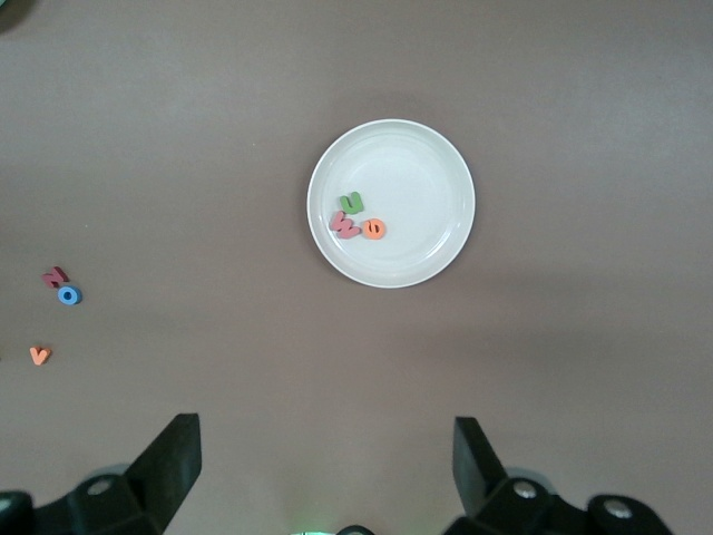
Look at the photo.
I need to know which of point (306, 69) and point (550, 418) is farther from the camera.
point (550, 418)
Say the depth of point (384, 310). Use cm. Just the number.
56.6
Where along the depth axis is point (478, 152), counting from the camera? Use cm. Just the number.
51.7
Distance from point (550, 418) to point (384, 310)? Use cm. Just the number.
28.4
How far apart are point (478, 152) and point (166, 79) in real space, point to point? Use cm. Just the number.
37.8
What's the distance from my viewpoint to point (56, 166)? Use cm. Just the number.
52.7
